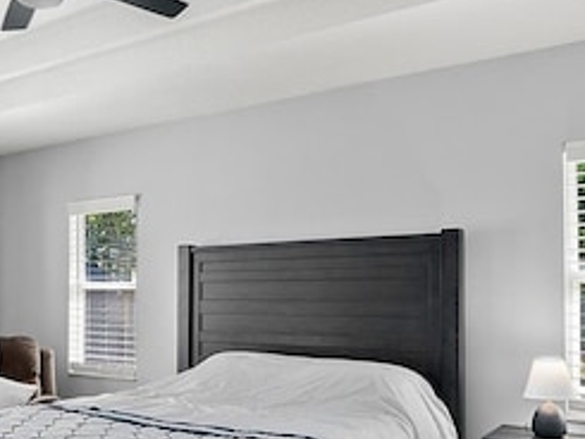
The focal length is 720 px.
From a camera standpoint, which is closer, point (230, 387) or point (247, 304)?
point (230, 387)

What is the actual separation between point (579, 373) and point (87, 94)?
291 centimetres

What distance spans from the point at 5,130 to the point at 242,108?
1.65 meters

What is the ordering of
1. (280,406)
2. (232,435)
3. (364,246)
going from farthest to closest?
(364,246), (280,406), (232,435)

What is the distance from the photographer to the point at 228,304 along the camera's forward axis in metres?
4.25

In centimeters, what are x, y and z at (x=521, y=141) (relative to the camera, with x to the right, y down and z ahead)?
(106, -34, 367)

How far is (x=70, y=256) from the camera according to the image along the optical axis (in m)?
5.14

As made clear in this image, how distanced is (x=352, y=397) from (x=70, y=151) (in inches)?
120

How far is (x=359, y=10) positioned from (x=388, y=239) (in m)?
1.16

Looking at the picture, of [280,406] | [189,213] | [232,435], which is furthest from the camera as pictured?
[189,213]

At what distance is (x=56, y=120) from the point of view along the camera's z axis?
180 inches

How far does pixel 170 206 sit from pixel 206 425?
89.6 inches

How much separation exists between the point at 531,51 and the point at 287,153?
4.42ft

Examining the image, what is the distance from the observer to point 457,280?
3619 millimetres

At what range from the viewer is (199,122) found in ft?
15.3

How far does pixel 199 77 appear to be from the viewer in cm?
386

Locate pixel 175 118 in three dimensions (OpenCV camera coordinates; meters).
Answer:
(-0.77, -0.64, 4.68)

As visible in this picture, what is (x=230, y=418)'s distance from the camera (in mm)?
2825

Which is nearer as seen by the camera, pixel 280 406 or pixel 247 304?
pixel 280 406

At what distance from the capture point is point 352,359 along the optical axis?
378 centimetres

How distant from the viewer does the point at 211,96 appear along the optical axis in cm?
423

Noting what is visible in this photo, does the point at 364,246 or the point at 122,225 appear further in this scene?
the point at 122,225

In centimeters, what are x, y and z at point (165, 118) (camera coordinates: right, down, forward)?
(-83, -64, 468)
